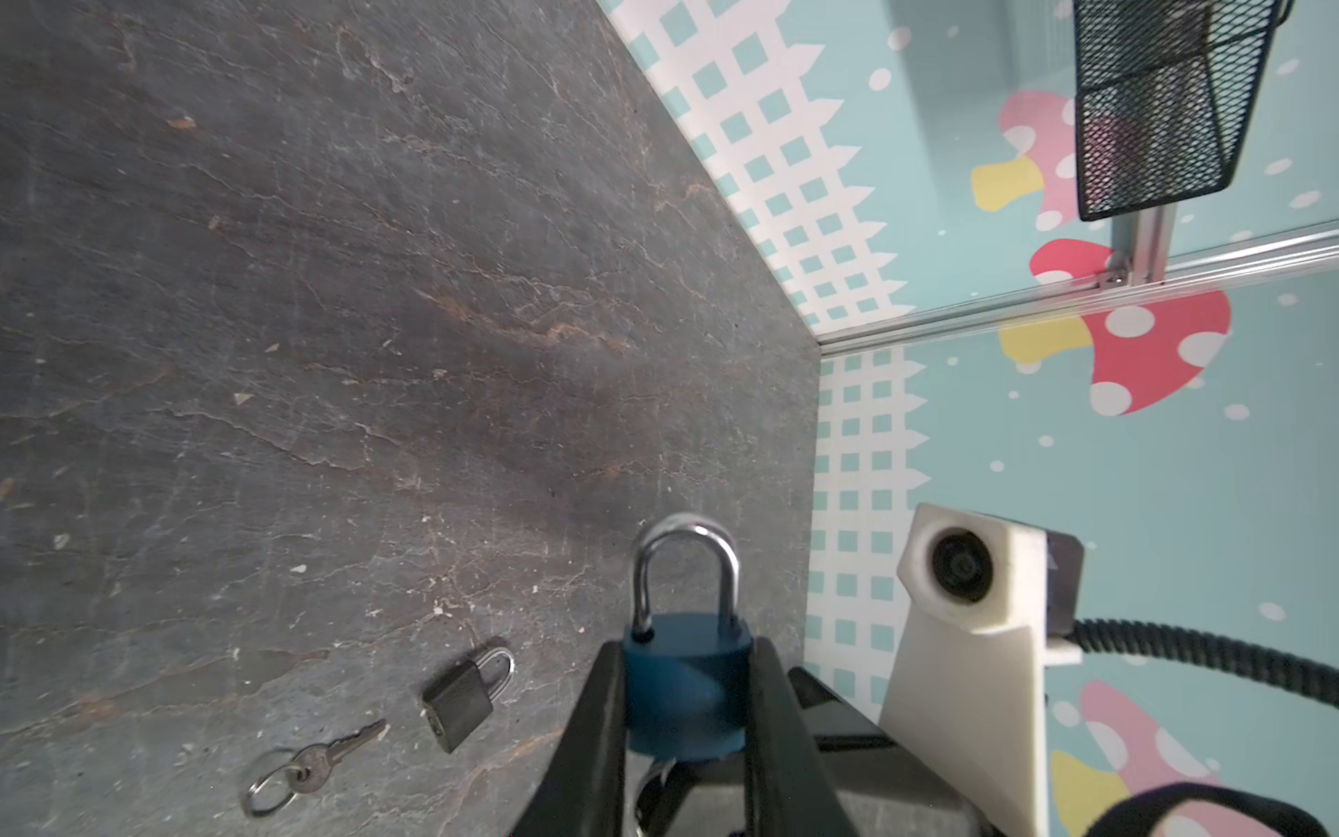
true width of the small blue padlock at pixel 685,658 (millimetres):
24
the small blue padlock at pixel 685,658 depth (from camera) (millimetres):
84
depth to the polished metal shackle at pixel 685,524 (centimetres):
9.2
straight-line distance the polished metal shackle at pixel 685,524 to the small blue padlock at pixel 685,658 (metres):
0.022
